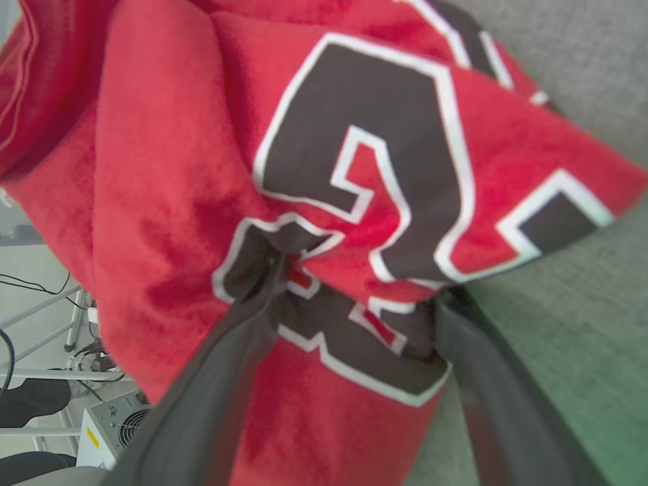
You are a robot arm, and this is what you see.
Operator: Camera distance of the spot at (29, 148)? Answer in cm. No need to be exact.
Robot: 12 centimeters
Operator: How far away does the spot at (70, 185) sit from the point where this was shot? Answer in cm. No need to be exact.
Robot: 13 centimeters
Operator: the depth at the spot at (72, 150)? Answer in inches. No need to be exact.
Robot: 5 inches
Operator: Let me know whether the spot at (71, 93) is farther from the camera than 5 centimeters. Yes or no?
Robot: yes
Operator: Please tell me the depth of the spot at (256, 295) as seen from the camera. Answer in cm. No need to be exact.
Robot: 9 centimeters
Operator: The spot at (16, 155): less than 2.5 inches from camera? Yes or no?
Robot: no
